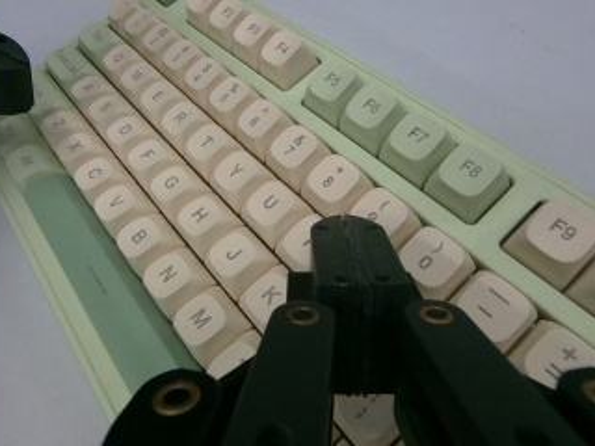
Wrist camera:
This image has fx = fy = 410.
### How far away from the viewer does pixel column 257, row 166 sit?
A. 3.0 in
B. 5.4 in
B

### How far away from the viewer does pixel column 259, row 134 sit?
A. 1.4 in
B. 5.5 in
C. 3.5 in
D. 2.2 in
B

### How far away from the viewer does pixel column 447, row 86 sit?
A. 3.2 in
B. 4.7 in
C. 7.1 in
C

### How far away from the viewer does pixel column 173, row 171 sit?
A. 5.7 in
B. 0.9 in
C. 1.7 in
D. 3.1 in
A

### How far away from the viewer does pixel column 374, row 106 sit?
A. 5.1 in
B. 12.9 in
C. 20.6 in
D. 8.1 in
A

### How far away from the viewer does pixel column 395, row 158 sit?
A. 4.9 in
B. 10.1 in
A

